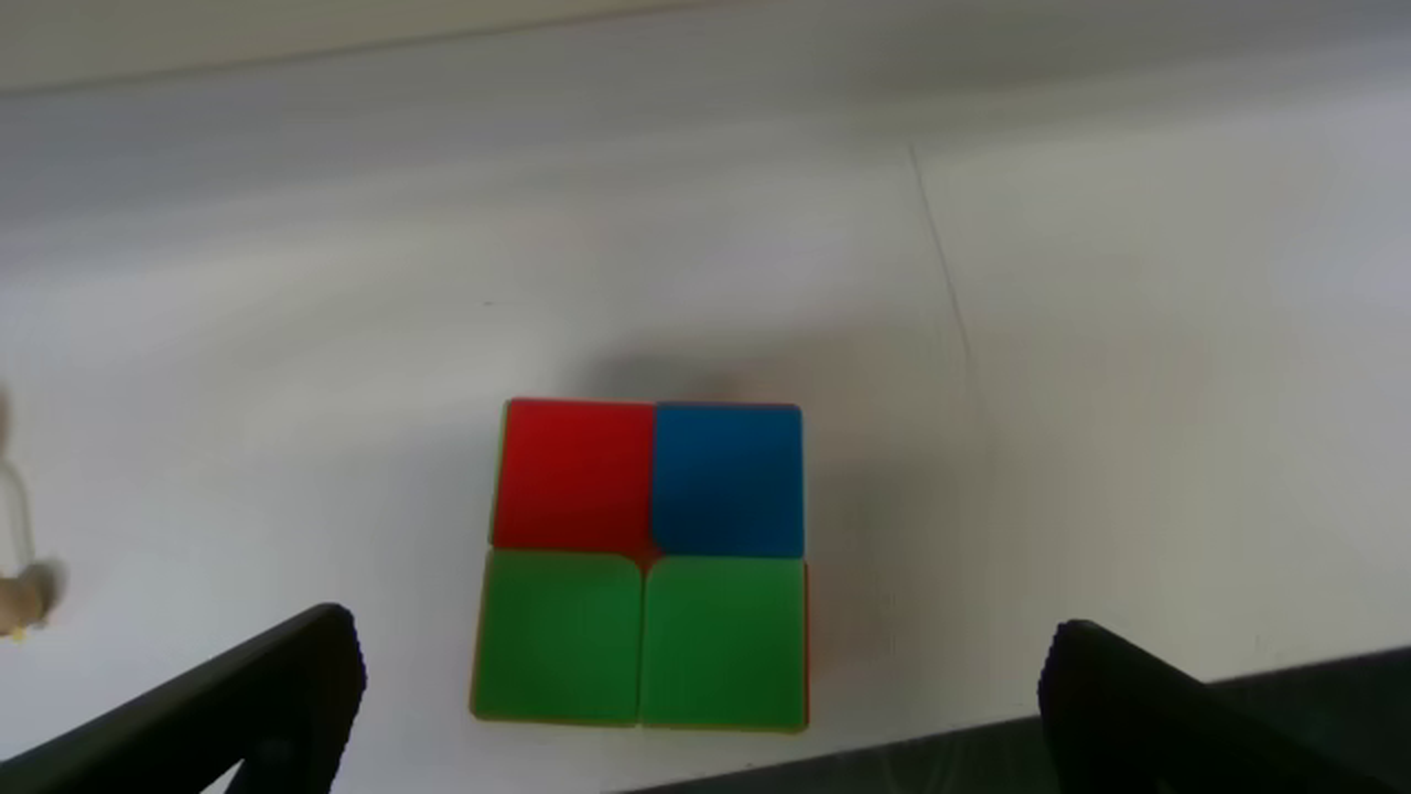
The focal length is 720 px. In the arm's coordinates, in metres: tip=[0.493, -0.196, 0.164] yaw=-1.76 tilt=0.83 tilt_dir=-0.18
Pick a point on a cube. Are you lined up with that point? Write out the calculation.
Cube: at (605, 614)
Where the gripper would land if lowered straight down: (704, 630)
Error right in the image ≈ -0.016 m
Error up in the image ≈ 0.002 m
Image right, in the arm's axes = (cos(yaw), sin(yaw)) = (cos(-1.76), sin(-1.76)) = (-0.188, -0.982)
Image up, in the arm's axes = (-sin(yaw), cos(yaw)) = (0.982, -0.188)
Move = error right × image right + error up × image up = -0.016 × (-0.188, -0.982) + 0.002 × (0.982, -0.188) = (0.005, 0.015) m
Goal = tip + move = (0.493, -0.196) + (0.005, 0.015) = (0.498, -0.181) m
Distance to move = √(0.005² + 0.015²) = 0.016 m
Lined up (within 0.02 m)? 0.016 < 0.02, so yes
